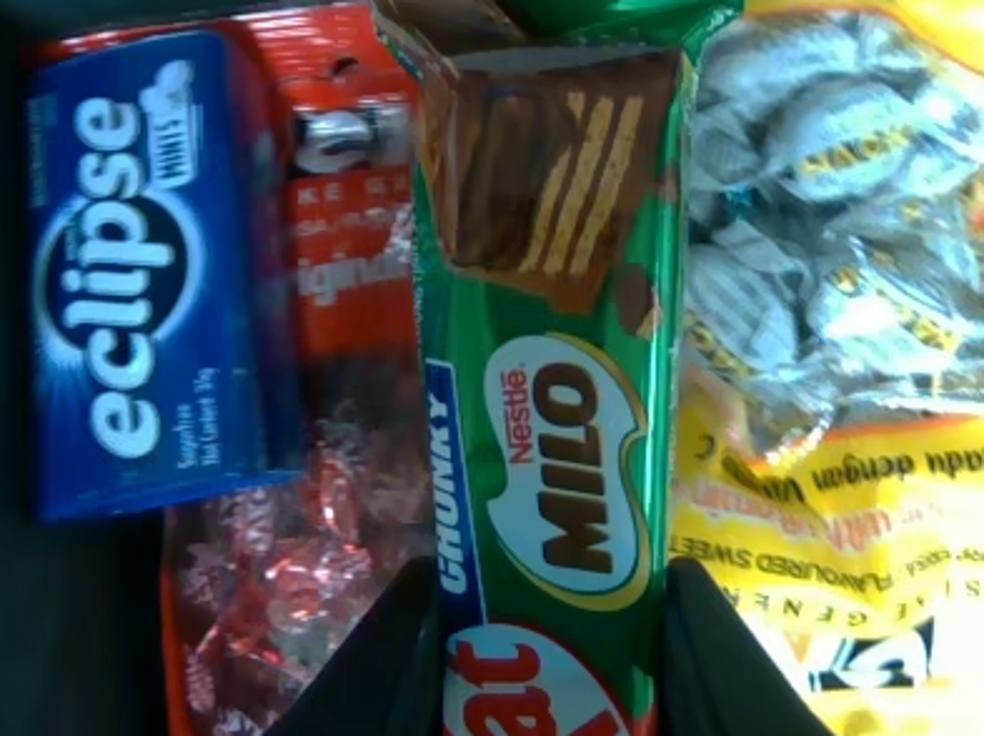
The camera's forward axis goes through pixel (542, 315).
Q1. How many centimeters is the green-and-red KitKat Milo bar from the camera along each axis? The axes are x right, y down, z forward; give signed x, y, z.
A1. (0.0, 2.8, 7.4)

